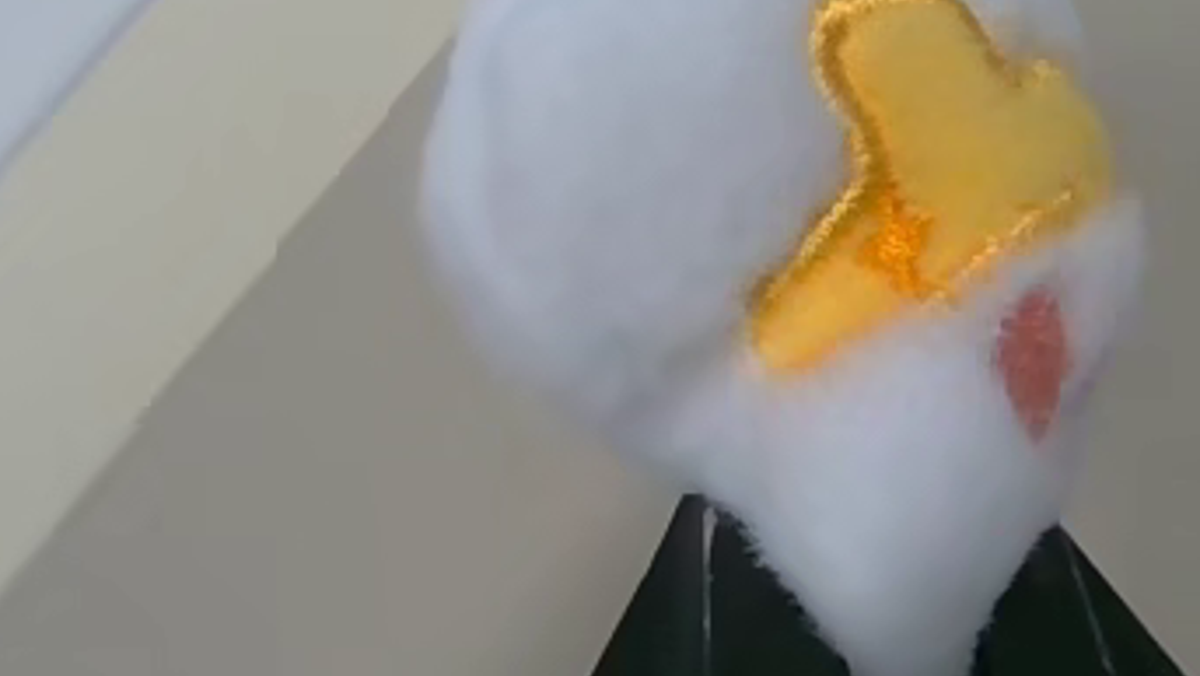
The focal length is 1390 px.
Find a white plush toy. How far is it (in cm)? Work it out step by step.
Pixel: (774, 201)
Opposite edges: (641, 457), (1096, 124)
Size in pixels = √((1096 - 641)² + (457 - 124)²) = 564 px
True size ≈ 3.3 cm
Depth = focal length × true size / size in pixels = 1390 × 3.3 / 564 = 8.1 cm
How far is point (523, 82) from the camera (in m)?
0.075
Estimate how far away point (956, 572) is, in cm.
7.0
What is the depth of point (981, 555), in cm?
7.1
